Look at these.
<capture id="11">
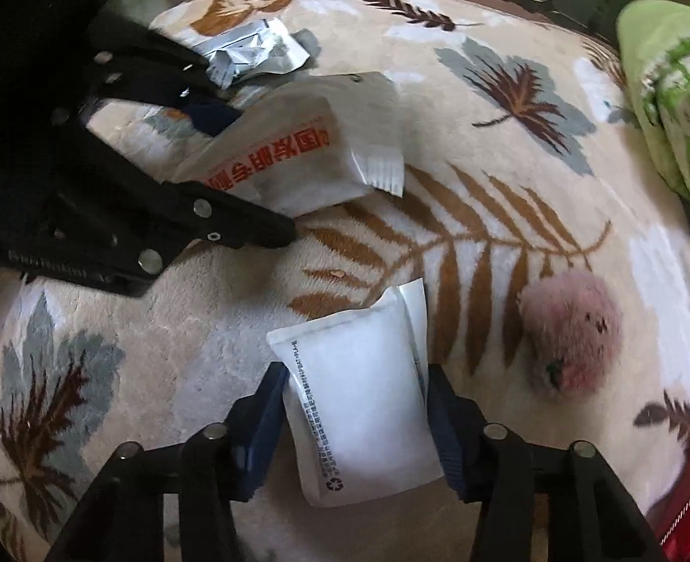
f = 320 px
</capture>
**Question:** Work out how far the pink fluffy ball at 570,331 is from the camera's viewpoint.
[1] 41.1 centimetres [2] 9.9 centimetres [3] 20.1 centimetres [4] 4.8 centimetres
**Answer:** 2

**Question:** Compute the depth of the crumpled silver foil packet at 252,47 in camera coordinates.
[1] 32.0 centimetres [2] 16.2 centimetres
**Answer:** 2

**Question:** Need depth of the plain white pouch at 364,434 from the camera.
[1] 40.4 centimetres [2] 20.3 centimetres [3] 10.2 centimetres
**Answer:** 3

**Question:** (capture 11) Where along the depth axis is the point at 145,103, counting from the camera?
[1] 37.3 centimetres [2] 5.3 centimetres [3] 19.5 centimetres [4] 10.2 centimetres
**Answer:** 4

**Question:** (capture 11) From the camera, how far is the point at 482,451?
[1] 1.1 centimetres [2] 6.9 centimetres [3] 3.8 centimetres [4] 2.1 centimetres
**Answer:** 2

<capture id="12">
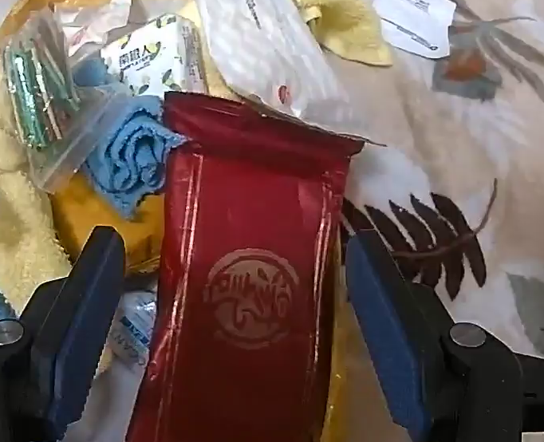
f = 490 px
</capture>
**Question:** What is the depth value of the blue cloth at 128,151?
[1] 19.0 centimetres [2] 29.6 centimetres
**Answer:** 1

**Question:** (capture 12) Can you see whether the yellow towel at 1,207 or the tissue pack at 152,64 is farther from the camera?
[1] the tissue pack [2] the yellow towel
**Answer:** 1

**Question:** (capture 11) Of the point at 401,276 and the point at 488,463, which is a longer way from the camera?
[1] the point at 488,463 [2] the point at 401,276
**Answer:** 2

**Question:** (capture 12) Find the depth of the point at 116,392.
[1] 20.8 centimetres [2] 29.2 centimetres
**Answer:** 1

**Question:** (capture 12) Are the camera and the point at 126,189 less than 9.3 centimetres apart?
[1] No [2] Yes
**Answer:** 1

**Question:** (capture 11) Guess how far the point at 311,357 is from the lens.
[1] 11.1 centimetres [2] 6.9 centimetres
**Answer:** 1

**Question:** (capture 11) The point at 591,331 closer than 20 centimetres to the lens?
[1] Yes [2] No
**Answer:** 1

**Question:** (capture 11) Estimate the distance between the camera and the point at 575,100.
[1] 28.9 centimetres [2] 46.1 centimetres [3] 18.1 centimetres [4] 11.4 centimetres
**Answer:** 3

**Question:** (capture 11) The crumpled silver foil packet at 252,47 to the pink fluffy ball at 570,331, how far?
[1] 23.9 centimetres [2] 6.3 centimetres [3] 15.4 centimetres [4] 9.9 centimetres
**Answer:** 1

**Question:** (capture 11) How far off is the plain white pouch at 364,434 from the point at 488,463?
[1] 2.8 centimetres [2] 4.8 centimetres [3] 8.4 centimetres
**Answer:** 2

